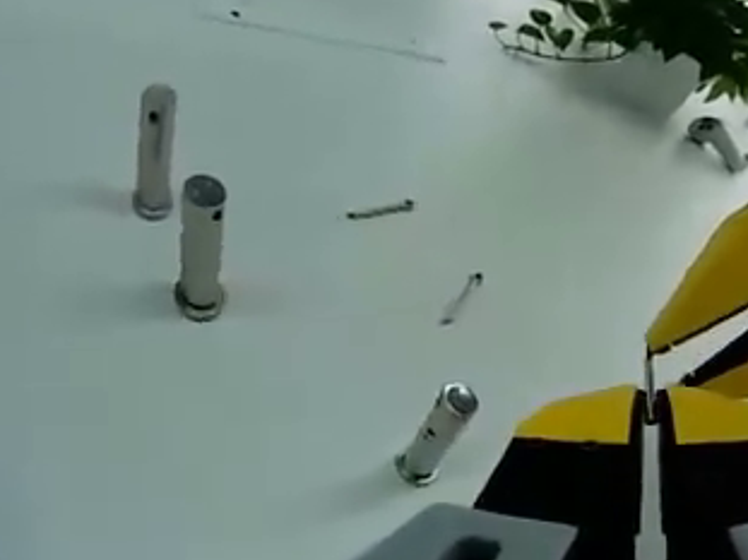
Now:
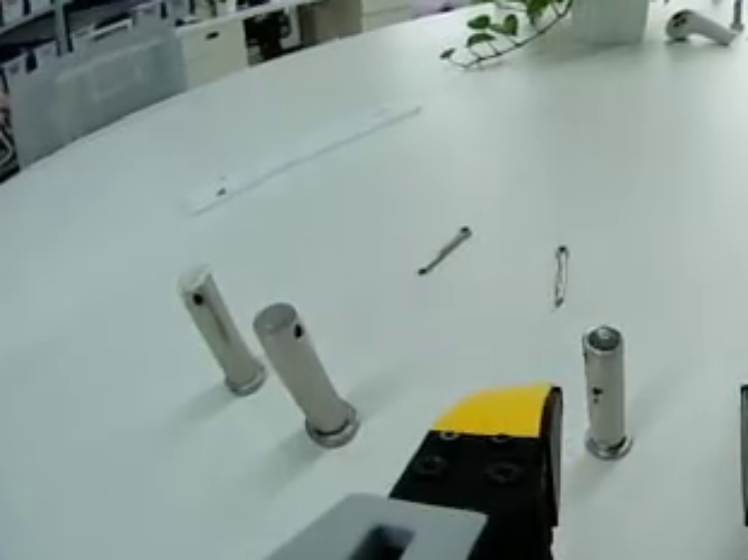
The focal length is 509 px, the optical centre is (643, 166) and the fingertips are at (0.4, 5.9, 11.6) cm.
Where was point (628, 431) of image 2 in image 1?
[436, 471]
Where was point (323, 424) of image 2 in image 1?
[192, 293]
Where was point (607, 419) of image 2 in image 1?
[426, 453]
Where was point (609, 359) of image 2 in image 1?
[458, 419]
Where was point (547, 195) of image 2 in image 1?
[495, 217]
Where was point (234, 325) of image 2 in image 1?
[170, 151]
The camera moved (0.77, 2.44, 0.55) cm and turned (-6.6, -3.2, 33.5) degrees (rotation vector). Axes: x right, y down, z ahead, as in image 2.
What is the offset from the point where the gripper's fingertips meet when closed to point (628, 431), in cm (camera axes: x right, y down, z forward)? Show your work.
In image 1: (436, 471)
Lens distortion: too large to triangulate
Estimated depth ≈ 18.9 cm
Right of the camera ≈ -0.6 cm
Down from the camera ≈ 10.9 cm
Offset = (right, down, depth) - fingertips = (-0.6, 10.9, 18.9) - (0.4, 5.9, 11.6) = (-1.0, 5.0, 7.3) cm
Would the fingertips close on that exact spot? no
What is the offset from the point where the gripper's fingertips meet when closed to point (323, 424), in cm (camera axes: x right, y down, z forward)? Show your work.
In image 1: (192, 293)
Lens distortion: too large to triangulate
Estimated depth ≈ 16.0 cm
Right of the camera ≈ -13.3 cm
Down from the camera ≈ 10.7 cm
Offset = (right, down, depth) - fingertips = (-13.3, 10.7, 16.0) - (0.4, 5.9, 11.6) = (-13.7, 4.8, 4.4) cm
Would the fingertips close on that exact spot? no
